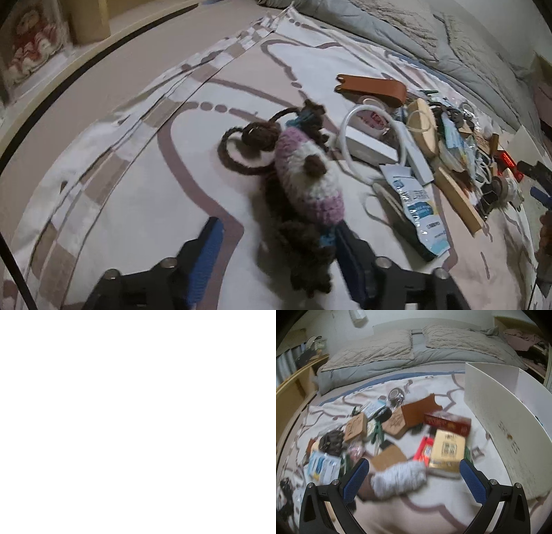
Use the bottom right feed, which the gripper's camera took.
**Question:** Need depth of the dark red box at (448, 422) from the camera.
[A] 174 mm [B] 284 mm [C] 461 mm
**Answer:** A

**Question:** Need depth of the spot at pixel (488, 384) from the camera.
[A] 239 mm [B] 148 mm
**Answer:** B

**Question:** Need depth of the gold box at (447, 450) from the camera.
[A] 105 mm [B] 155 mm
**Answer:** B

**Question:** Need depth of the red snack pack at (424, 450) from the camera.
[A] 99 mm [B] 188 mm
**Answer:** B

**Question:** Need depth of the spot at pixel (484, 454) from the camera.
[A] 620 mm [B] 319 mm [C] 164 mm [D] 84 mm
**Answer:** C

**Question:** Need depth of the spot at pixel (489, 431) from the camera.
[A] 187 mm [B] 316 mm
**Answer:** A

